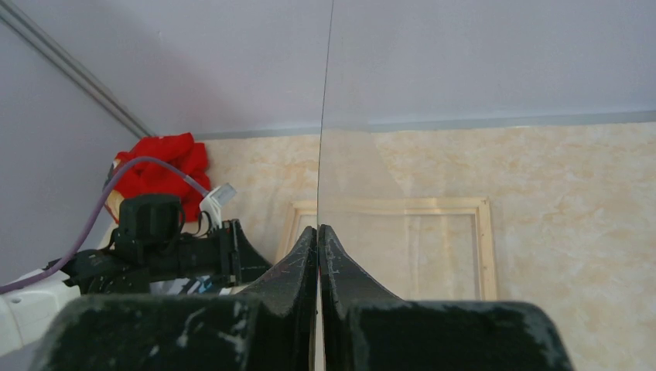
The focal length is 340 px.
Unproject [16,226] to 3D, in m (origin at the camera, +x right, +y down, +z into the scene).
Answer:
(-0.598, 0.075, 0.634)

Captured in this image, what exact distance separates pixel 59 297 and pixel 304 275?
1.219 ft

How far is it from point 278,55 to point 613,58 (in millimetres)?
523

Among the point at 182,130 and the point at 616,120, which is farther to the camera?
the point at 182,130

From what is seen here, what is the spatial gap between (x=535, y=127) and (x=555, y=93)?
60mm

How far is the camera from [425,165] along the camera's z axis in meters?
0.600

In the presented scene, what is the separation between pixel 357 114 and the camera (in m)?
0.691

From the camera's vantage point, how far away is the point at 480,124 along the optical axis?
2.021 feet

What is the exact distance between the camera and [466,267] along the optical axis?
0.489m

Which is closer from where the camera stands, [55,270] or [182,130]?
[55,270]

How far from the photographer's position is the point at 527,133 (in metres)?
0.578

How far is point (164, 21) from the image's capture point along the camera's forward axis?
0.583 m

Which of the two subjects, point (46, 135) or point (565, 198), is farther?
point (46, 135)

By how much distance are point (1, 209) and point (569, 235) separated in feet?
3.151

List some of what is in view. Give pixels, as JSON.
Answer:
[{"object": "thin clear pane", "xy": [344, 171]}]

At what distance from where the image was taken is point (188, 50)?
2.069ft

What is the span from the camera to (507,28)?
0.479 metres

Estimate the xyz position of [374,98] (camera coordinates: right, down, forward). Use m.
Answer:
(0.088, -0.171, 0.641)
